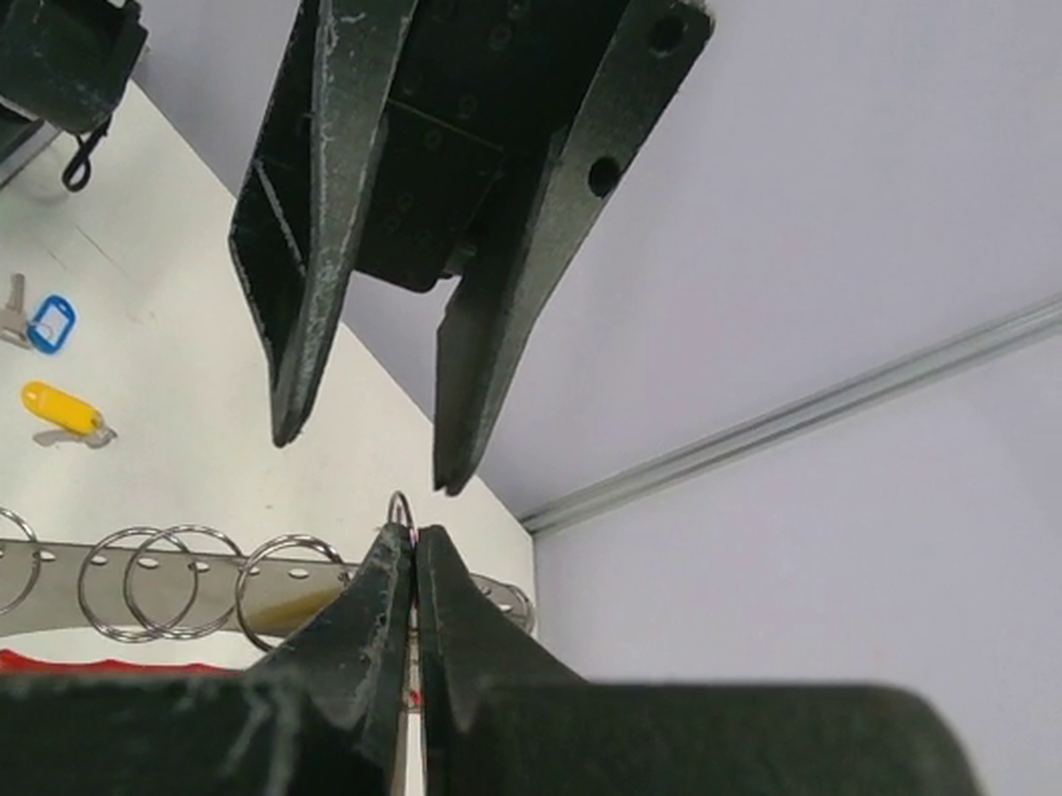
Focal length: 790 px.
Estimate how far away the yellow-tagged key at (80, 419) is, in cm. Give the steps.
Real size: about 5.9 cm
Endpoints: (23, 388), (113, 437)
Size in pixels = sqrt((113 - 23)^2 + (437 - 388)^2) = 102 px
Depth = focal length * real size / size in pixels = 790 * 5.9 / 102 = 45.7 cm
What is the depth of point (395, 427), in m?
0.827
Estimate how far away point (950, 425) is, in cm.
81.6
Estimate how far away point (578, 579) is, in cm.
97.7
